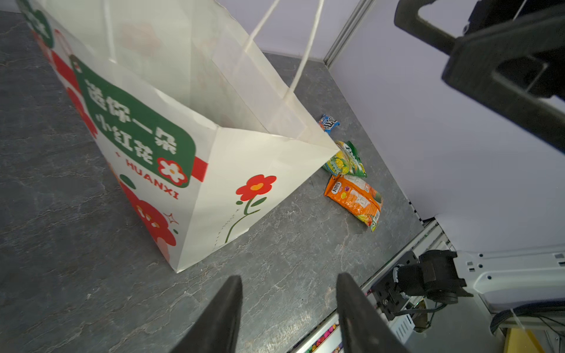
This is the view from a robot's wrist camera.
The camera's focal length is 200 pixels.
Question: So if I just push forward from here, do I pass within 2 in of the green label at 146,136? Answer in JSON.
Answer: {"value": false}

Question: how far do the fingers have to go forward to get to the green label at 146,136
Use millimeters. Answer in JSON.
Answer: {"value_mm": 72}

